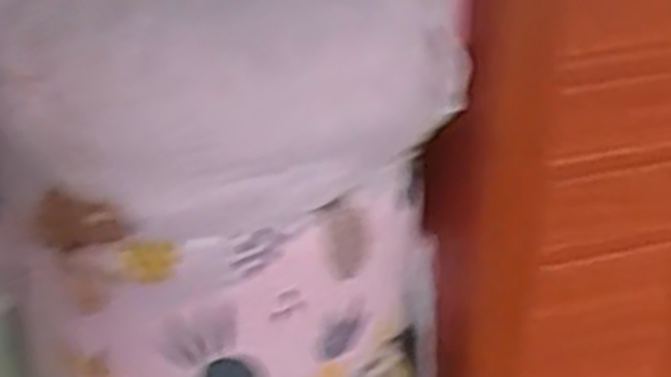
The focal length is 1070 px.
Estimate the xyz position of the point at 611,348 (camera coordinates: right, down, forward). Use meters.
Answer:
(0.376, 0.218, 1.484)

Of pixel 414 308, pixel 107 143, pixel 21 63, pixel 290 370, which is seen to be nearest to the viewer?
pixel 21 63

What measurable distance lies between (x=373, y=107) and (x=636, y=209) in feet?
1.365

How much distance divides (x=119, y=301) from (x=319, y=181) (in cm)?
25.0

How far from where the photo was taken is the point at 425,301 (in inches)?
60.13

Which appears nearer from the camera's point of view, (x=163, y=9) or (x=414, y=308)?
(x=163, y=9)

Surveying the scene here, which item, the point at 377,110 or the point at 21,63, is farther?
the point at 377,110

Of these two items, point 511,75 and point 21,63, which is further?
point 511,75

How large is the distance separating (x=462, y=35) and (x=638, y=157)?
28.9cm

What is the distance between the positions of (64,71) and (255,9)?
20.6 centimetres

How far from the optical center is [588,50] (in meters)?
1.224

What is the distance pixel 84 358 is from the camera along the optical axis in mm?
1207

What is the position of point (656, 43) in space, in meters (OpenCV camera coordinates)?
(0.367, -0.166, 1.246)

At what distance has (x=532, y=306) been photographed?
142.1cm

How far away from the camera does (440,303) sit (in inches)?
56.46

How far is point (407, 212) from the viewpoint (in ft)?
4.254

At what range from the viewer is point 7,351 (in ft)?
4.465

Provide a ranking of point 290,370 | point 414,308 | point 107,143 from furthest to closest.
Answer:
point 414,308, point 290,370, point 107,143

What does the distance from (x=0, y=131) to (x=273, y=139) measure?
29.5 centimetres

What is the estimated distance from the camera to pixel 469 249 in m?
1.368

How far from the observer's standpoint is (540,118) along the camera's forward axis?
127.1 cm

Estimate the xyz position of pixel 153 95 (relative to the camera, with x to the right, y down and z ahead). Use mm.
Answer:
(-185, -95, 1083)

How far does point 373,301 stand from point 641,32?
43.9cm
